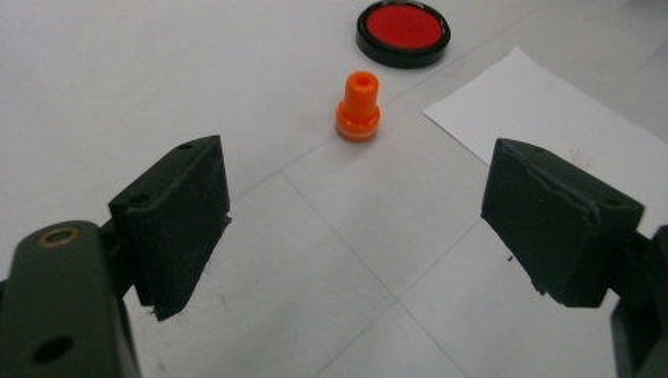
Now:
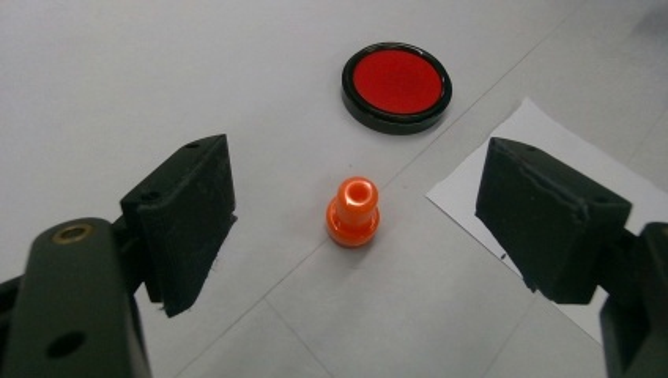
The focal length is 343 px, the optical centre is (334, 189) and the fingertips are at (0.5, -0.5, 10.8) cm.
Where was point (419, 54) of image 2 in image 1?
[424, 8]
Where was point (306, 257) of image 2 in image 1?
[317, 146]
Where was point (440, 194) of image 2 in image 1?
[435, 111]
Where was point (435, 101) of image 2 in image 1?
[436, 41]
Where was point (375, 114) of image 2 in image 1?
[384, 48]
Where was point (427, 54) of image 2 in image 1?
[431, 8]
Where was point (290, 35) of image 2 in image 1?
out of view
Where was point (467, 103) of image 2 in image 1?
[464, 50]
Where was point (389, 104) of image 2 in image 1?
[396, 41]
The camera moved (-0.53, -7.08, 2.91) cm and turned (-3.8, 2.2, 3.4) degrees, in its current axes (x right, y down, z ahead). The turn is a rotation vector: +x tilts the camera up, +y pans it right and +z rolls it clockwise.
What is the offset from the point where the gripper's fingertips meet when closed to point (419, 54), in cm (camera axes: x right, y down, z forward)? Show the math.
Same point in image 1: (424, 8)
Lens distortion: small
Without the rotation = (424, 8) rotated by (3.8, -2.2, -3.4) degrees = (401, -25)
Disparity in y = -25 - 54 = -79 px
Pixels from centre = -25 - 189 = -214 px
Depth = (focal length × move down - pixels from centre × move ahead) / disparity = (343 × (-7.08) - (-214) × 2.91) / (-79) = (-2428.44 - (-622.74)) / (-79) = -1805.7 / (-79) = 22.9 cm
Right of the camera ≈ 5.8 cm
Down from the camera ≈ -9.1 cm
From the fingertips = (right, down, depth) - fingertips = (5.8, -9.1, 22.9) - (0.5, -0.5, 10.8) = (5.3, -8.6, 12.1) cm
If I closed now, would that point be between the fingertips? no
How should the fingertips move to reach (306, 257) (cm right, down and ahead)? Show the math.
Same point in image 1: (317, 146)
Lens distortion: small
Without the rotation = (317, 146) rotated by (3.8, -2.2, -3.4) degrees = (300, 124)
Disparity in y = 124 - 257 = -133 px
Pixels from centre = 124 - 189 = -65 px
Depth = (focal length × move down - pixels from centre × move ahead) / disparity = (343 × (-7.08) - (-65) × 2.91) / (-133) = (-2428.44 - (-189.15)) / (-133) = -2239.29 / (-133) = 16.8 cm
Right of the camera = (x - centre x) × depth / focal length = (306 - 334) × 16.8 / 343 = -1.4 cm
Down from the camera = (y - centre y) × depth / focal length = (257 - 189) × 16.8 / 343 = 3.3 cm
From the fingertips = (right, down, depth) - fingertips = (-1.4, 3.3, 16.8) - (0.5, -0.5, 10.8) = (-1.9, 3.8, 6.0) cm
If I closed now, would that point be between the fingertips? no
